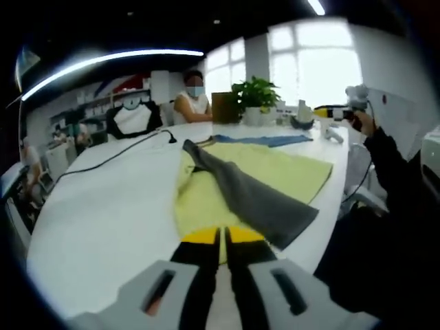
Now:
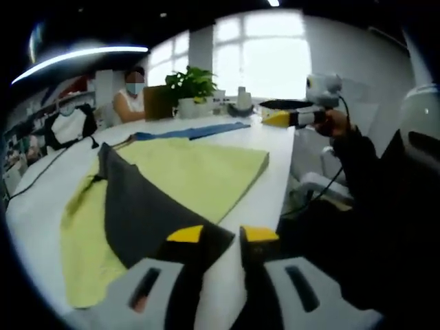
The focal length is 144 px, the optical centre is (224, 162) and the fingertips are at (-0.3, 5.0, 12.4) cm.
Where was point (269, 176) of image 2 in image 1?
[331, 183]
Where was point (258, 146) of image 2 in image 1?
[324, 158]
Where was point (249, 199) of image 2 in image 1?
[319, 200]
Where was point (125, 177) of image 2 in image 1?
[229, 171]
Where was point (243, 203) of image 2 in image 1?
[315, 203]
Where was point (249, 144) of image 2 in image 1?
[316, 155]
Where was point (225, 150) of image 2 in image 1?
[301, 159]
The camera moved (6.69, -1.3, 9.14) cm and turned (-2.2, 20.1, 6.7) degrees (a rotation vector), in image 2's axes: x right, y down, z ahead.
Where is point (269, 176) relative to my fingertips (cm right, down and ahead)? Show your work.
In image 1: (331, 183)
Lens distortion: too large to triangulate
Estimated depth: about 21.6 cm
Right of the camera: about 7.0 cm
Down from the camera: about 2.1 cm
Offset = (right, down, depth) - fingertips = (7.0, 2.1, 21.6) - (-0.3, 5.0, 12.4) = (7.3, -2.9, 9.2) cm
Between the fingers? no
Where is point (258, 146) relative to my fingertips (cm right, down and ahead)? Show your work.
In image 1: (324, 158)
Lens distortion: too large to triangulate
Estimated depth: about 34.2 cm
Right of the camera: about 8.5 cm
Down from the camera: about -3.9 cm
Offset = (right, down, depth) - fingertips = (8.5, -3.9, 34.2) - (-0.3, 5.0, 12.4) = (8.8, -8.9, 21.8) cm
Between the fingers? no
